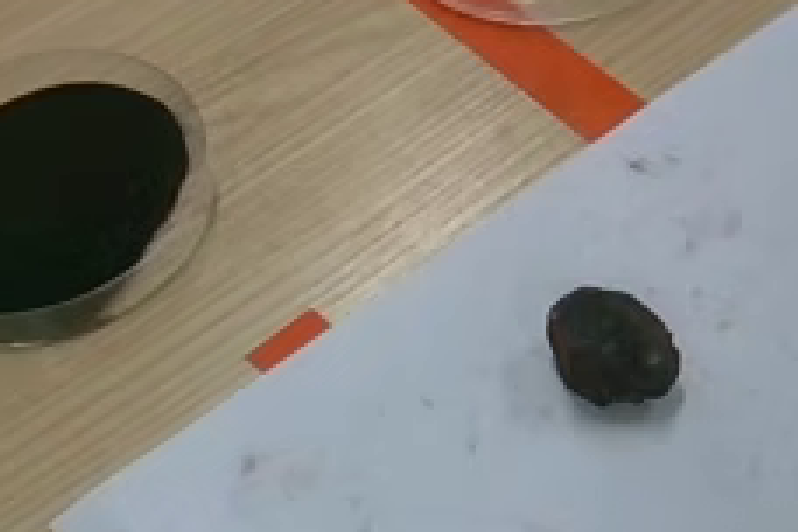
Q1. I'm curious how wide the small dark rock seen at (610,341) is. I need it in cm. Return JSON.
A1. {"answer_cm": 3}

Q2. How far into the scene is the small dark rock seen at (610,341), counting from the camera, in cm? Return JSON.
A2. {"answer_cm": 29}

